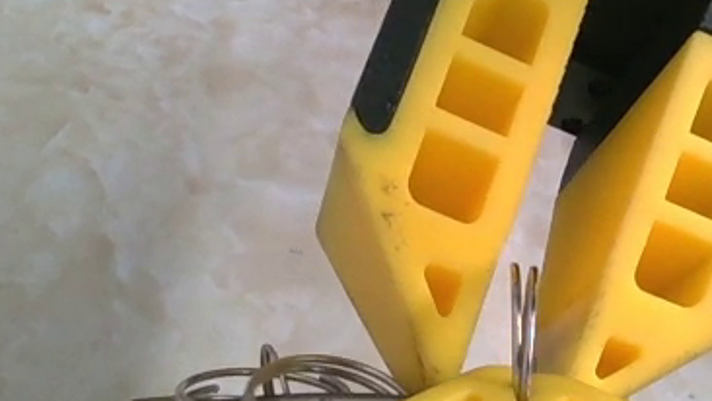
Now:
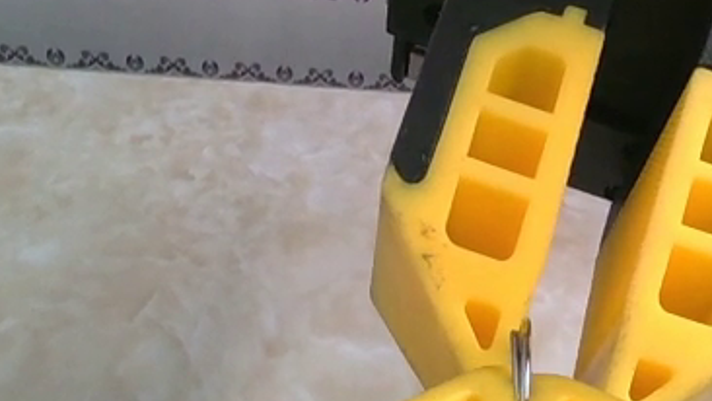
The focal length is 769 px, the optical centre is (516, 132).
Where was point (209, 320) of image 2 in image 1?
[126, 154]
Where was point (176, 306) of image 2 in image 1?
[90, 138]
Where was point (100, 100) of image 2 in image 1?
out of view
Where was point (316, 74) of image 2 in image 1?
out of view
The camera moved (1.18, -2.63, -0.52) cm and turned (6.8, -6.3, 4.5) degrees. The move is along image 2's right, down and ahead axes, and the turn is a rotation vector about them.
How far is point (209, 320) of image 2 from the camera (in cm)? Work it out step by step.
Match in image 1: (126, 154)
Lens distortion: small
Corrected for the turn = (126, 154) rotated by (-6.8, 6.3, -4.5) degrees = (229, 269)
Parallax in y = 269 - 320 = -51 px
Pixels from centre = 269 - 132 = 137 px
Depth = (focal length × move down - pixels from centre × move ahead) / parallax = (769 × (-2.63) - 137 × (-0.52)) / (-51) = (-2022.47 - (-71.24)) / (-51) = -1951.23 / (-51) = 38.3 cm
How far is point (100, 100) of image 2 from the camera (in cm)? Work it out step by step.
Match in image 1: out of view, so can't triangulate
Depth by eye ≈ 51.2 cm
